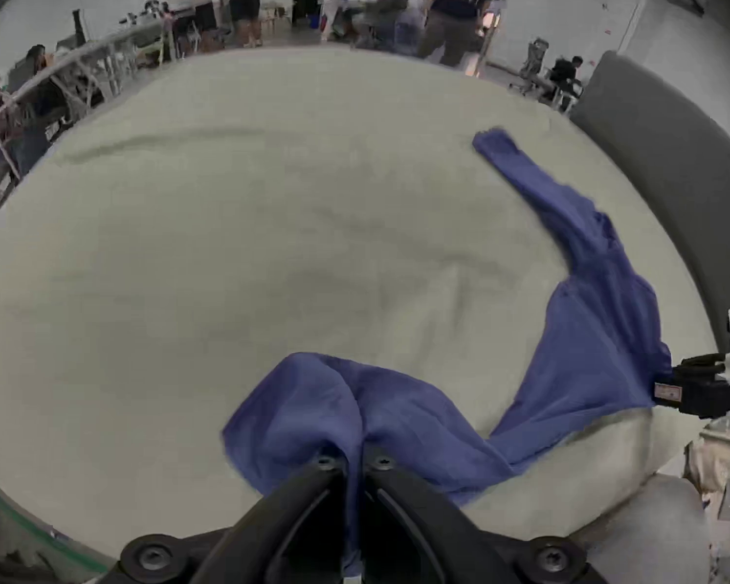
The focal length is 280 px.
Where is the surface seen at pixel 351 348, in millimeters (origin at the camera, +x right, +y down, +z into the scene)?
(-11, 44, 216)

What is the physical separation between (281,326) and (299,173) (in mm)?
204

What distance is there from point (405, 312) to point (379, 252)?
0.213ft

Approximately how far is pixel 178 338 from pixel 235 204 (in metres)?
0.160

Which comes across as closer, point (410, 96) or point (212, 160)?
point (212, 160)

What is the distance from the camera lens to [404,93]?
56.9 cm

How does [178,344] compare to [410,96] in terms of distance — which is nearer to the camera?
[178,344]

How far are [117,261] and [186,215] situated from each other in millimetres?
91

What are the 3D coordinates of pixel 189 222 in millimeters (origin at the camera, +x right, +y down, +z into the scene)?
(-185, -79, 254)

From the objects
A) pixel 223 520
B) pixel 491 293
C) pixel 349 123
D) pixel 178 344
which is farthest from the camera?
pixel 349 123

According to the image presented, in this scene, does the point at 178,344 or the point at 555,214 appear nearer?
the point at 178,344

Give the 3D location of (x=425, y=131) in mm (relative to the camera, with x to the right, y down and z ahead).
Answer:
(110, -292, 448)

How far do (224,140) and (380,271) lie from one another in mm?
325

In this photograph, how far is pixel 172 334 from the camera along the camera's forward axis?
7.47 inches

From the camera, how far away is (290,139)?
1.202 feet

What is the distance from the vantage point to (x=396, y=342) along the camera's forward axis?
0.227m

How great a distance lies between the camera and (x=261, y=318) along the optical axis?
211mm

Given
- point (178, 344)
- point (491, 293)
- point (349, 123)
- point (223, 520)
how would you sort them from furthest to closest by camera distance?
point (349, 123), point (491, 293), point (178, 344), point (223, 520)

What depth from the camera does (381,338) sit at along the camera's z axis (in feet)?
0.741

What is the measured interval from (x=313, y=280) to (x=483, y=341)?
6.55 inches

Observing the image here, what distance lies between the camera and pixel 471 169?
396mm

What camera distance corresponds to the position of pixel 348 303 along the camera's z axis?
0.767ft

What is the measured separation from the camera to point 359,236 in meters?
0.273
